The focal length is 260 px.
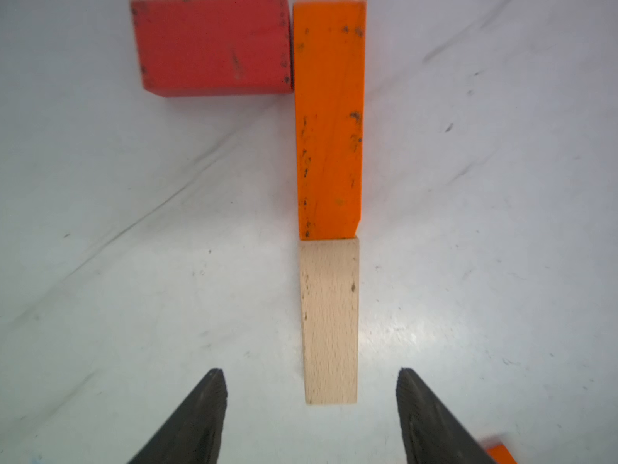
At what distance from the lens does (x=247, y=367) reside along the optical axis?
0.147 metres

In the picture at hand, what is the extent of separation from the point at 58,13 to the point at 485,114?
0.180m

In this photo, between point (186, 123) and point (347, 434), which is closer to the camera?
point (186, 123)

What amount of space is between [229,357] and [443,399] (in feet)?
0.420

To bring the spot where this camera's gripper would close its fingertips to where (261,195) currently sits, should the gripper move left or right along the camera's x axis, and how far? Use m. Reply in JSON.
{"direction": "left", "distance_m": 0.021}

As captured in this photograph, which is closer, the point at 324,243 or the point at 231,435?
the point at 324,243

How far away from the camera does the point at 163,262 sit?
130mm

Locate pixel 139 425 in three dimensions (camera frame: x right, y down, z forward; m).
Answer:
(-0.104, 0.111, 0.157)

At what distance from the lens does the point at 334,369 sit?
0.442ft

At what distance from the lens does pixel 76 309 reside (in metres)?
0.135

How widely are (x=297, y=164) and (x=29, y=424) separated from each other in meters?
0.219

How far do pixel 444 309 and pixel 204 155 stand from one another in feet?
0.461

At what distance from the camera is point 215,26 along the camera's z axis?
9.4 centimetres

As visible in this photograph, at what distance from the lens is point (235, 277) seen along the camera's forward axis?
0.435 ft

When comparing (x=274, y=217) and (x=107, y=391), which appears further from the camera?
(x=107, y=391)

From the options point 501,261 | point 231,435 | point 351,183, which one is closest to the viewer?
point 351,183

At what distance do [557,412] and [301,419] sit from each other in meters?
0.156

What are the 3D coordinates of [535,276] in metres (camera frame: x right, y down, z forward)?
(0.116, 0.021, 0.136)

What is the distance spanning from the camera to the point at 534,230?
129mm

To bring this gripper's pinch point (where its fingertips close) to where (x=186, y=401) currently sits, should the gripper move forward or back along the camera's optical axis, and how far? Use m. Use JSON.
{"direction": "back", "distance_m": 0.019}

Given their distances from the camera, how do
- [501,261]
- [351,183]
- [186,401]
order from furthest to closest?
[501,261]
[351,183]
[186,401]

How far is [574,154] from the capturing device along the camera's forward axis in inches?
4.73

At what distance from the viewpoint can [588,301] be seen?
140 mm

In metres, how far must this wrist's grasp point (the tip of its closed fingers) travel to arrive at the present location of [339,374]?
0.048

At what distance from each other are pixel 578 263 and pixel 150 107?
8.52 inches

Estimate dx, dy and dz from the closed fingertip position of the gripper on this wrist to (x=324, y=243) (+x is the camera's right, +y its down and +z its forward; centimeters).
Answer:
(0.8, -4.6, 2.1)

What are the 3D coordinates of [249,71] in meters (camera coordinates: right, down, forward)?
(-0.023, -0.057, 0.099)
